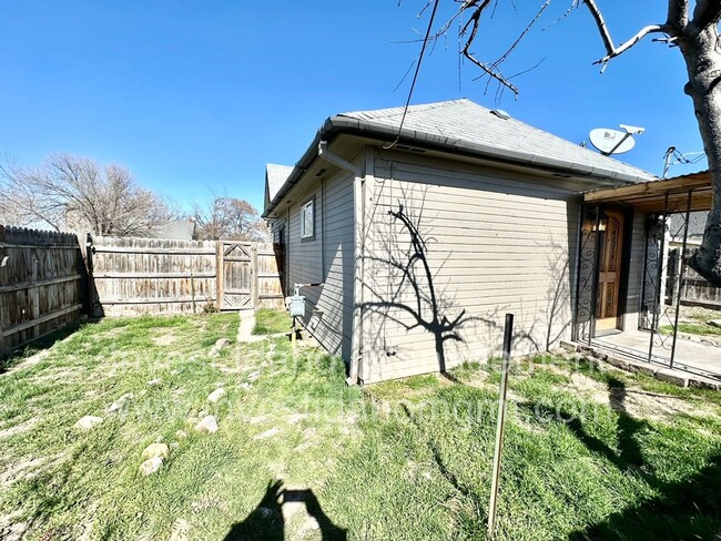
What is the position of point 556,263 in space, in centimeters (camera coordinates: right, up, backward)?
(345, 13, -524)

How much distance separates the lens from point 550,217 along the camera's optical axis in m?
5.11

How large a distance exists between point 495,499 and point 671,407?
10.4 ft

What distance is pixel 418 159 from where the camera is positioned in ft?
13.0

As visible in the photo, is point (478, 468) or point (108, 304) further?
point (108, 304)

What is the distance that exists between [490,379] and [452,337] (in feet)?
2.43

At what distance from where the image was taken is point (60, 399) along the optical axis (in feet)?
11.0

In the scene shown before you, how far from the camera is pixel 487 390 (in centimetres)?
367

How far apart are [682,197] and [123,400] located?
9004 mm

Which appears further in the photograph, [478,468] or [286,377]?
[286,377]

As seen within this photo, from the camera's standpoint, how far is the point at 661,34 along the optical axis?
219 cm

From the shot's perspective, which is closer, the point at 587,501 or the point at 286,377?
the point at 587,501

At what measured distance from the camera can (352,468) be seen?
7.80ft

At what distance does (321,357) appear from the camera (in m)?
4.77

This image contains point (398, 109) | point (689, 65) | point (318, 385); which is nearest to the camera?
point (689, 65)

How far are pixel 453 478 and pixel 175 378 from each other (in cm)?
357

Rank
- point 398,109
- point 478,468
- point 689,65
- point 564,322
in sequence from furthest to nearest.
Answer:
point 564,322 > point 398,109 > point 478,468 > point 689,65

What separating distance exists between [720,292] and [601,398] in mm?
10166

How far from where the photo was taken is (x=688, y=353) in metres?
4.91

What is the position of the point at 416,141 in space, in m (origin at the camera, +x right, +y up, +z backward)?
(0.68, 1.56, -3.58)

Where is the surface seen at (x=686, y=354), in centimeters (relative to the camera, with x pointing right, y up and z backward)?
(532, -137, -485)

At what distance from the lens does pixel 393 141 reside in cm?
348

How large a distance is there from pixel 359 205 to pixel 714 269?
2984 mm
